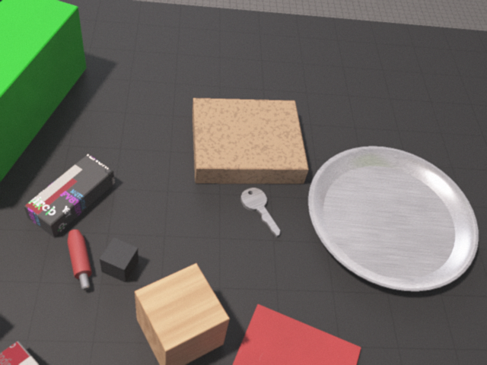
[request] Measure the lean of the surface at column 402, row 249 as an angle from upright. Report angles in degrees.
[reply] 90 deg
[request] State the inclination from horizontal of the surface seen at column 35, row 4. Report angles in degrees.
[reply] 0 deg
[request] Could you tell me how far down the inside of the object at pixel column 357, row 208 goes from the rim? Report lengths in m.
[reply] 0.009m
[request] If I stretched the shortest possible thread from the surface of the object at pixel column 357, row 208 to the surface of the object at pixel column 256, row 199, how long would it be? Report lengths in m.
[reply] 0.025m
